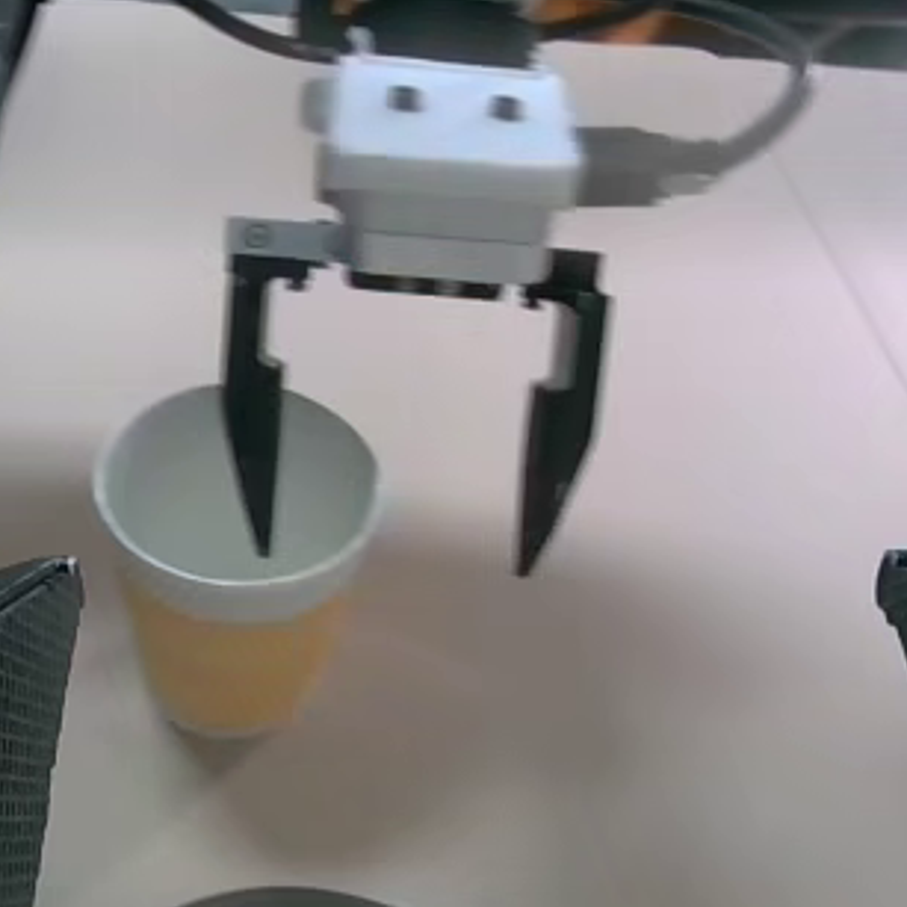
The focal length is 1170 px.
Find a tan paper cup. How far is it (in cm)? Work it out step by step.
Pixel: (231, 624)
Opposite edges: (125, 591), (375, 519)
Span in pixels = sqrt((375 - 125)^2 + (591 - 519)^2) = 260 px
Real span ≈ 6.4 cm
Depth = focal length * real span / span in pixels = 1170 * 6.4 / 260 = 28.8 cm
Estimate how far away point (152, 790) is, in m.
0.32
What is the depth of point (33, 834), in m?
0.09
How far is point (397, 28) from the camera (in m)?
0.26
